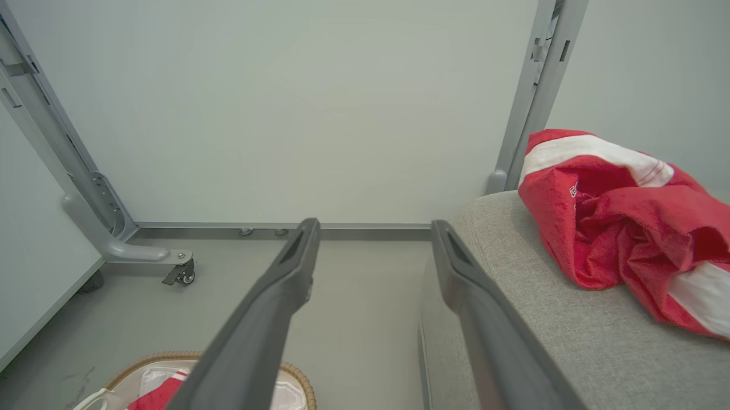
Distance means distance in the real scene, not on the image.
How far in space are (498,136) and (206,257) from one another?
2.584ft

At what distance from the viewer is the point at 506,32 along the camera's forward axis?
47.9 centimetres

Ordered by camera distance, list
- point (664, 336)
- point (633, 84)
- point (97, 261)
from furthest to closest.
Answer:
1. point (97, 261)
2. point (633, 84)
3. point (664, 336)

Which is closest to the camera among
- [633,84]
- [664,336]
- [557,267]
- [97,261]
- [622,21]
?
[664,336]

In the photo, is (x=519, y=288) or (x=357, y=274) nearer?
(x=519, y=288)

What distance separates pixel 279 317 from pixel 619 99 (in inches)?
28.95

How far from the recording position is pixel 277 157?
631mm

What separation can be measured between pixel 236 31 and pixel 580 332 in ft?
2.062

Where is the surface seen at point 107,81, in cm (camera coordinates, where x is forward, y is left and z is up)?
(53.9, 52.0, 25.2)

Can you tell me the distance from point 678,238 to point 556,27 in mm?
474

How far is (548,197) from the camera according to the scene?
24.7cm

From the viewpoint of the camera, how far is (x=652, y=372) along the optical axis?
17.3cm

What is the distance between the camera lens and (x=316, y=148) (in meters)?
0.617

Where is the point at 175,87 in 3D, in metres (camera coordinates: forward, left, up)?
(0.546, 0.378, 0.236)

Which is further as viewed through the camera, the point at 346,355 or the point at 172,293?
the point at 172,293

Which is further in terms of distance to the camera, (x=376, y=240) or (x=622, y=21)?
(x=376, y=240)

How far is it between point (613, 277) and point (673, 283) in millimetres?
41

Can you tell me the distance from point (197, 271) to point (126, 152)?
1.080 ft

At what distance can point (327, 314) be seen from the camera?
0.608m

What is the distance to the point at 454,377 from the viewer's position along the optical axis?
26.9 cm

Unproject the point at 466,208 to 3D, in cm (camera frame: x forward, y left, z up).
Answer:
(38.4, -14.1, -0.4)

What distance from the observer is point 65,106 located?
56.8cm

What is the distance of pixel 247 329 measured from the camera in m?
0.065
